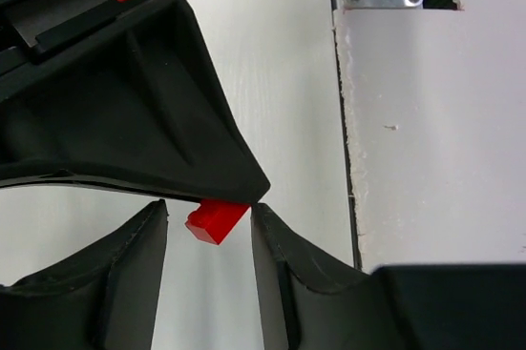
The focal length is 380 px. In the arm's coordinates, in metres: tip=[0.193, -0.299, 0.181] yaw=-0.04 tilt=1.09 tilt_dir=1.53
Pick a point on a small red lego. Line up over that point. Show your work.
Small red lego: at (216, 220)
Going straight down, the gripper lands at: (207, 211)
Gap right in the image: about 0.004 m
Gap up in the image: about -0.004 m
Image right, in the arm's axes = (cos(yaw), sin(yaw)) = (cos(-0.04), sin(-0.04)) = (0.999, -0.040)
Image up, in the arm's axes = (-sin(yaw), cos(yaw)) = (0.040, 0.999)
Move = gap right * image right + gap up * image up = 0.004 * (0.999, -0.040) + (-0.004) * (0.040, 0.999) = (0.004, -0.004) m
Goal = tip + move = (0.193, -0.299) + (0.004, -0.004) = (0.197, -0.303) m
Distance to move = sqrt(0.004^2 + (-0.004)^2) = 0.006 m
Lined up already (within 0.02 m)? 0.006 < 0.02, so yes
